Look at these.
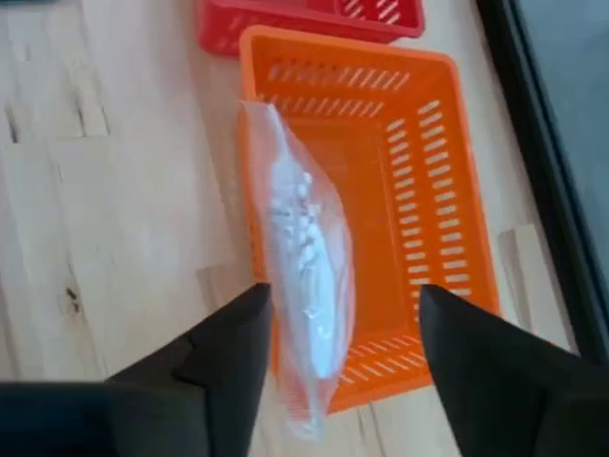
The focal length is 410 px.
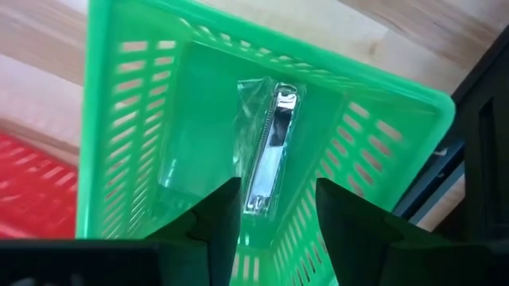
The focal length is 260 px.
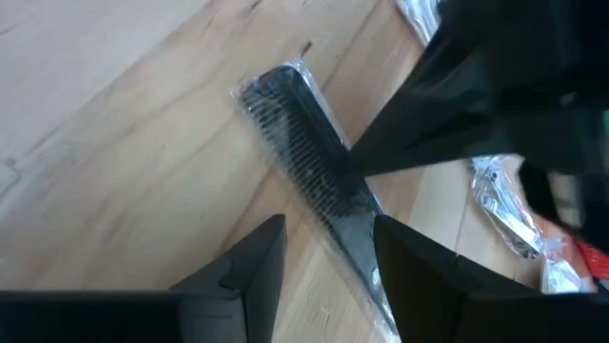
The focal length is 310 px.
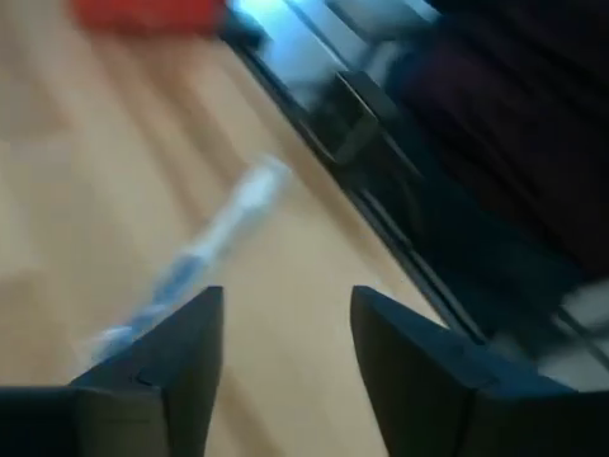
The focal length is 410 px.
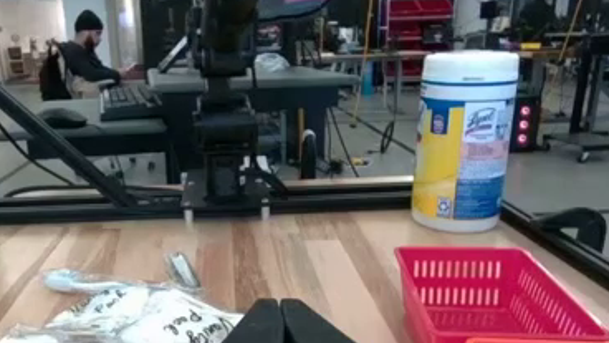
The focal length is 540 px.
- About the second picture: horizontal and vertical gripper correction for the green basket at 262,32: left by 8mm and up by 60mm
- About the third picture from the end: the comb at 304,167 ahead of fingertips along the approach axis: 21mm
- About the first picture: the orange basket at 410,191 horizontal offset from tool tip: right by 48mm
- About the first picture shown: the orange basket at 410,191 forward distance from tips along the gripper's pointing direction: 134mm
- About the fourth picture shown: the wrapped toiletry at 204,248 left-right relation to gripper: left
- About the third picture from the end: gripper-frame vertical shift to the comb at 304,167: up by 16mm
